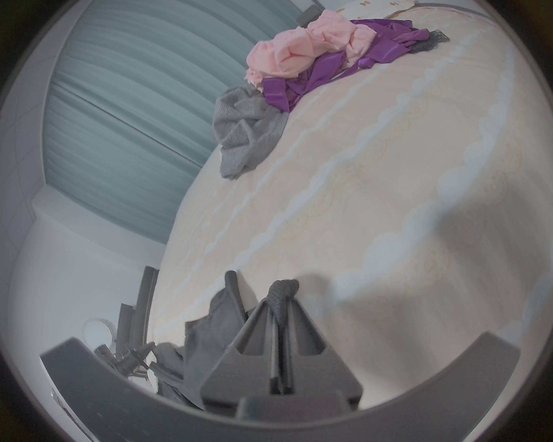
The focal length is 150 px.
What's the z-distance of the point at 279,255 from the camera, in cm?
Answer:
About 12 centimetres.
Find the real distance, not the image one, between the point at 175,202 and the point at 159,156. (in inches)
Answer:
About 25 inches.
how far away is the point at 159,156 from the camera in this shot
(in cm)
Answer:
About 123 centimetres.
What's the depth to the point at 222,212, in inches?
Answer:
About 10 inches.
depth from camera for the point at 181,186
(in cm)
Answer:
About 154 centimetres.
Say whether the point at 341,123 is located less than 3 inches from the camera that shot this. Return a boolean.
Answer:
False
